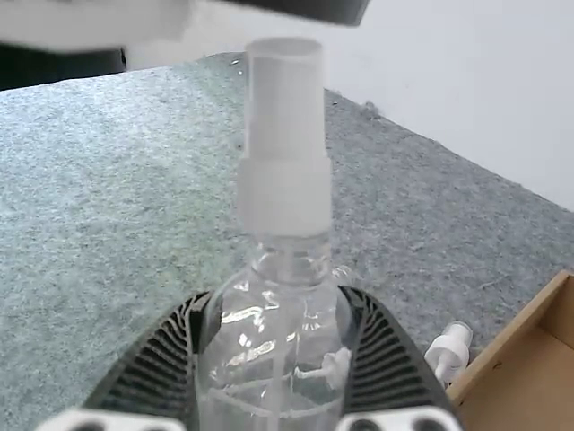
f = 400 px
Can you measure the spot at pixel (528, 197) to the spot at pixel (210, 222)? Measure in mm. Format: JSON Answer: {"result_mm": 305}
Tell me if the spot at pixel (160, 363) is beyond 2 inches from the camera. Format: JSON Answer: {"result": true}
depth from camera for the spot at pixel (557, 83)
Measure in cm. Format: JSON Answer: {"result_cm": 37}
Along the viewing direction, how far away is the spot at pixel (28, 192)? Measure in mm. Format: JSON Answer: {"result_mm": 323}
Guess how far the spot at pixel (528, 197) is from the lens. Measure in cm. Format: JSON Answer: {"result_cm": 40}
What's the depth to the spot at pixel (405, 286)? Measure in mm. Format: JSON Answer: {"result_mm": 287}
